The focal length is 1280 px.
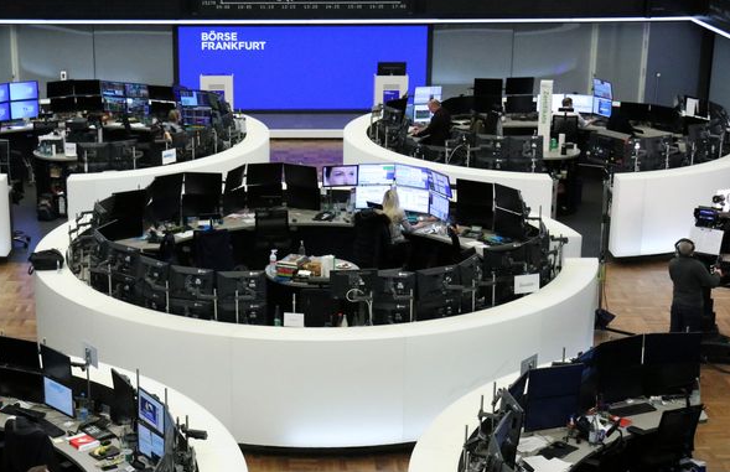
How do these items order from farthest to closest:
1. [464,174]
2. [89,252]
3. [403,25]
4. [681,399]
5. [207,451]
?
[403,25], [464,174], [89,252], [681,399], [207,451]

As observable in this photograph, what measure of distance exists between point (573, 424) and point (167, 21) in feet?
39.4

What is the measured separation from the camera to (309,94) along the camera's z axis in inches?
824

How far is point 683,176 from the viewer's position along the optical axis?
1482 centimetres

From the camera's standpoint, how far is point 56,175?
1606cm

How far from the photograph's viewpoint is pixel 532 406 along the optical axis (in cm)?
888

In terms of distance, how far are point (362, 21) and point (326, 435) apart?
1040cm

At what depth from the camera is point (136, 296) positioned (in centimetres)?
1069

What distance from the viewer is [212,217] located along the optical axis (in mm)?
13280

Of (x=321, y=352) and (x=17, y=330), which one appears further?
(x=17, y=330)

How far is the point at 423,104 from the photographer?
18006 mm

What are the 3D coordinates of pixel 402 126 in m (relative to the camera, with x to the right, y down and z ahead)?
(0.48, -1.40, 16.47)

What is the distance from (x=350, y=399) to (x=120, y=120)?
9043 millimetres

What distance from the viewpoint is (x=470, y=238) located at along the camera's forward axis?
12.8 metres

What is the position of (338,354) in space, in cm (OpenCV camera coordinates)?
(-20, 91, 980)

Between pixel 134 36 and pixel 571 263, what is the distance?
10.7 metres

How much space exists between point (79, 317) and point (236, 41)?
1065 centimetres

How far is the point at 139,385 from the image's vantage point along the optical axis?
8309 mm

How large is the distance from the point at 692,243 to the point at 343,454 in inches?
151

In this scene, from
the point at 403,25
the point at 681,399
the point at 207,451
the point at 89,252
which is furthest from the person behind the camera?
the point at 403,25

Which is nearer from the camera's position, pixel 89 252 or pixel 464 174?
pixel 89 252

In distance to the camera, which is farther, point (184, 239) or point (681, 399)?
point (184, 239)

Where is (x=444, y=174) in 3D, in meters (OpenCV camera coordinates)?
(0.85, -0.67, 13.78)
